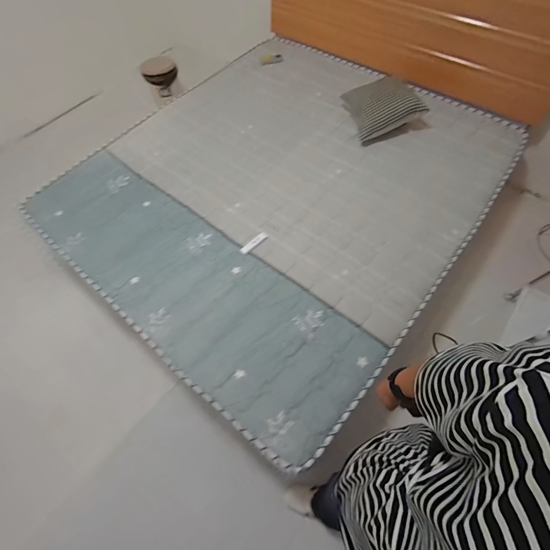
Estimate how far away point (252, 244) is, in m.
1.31
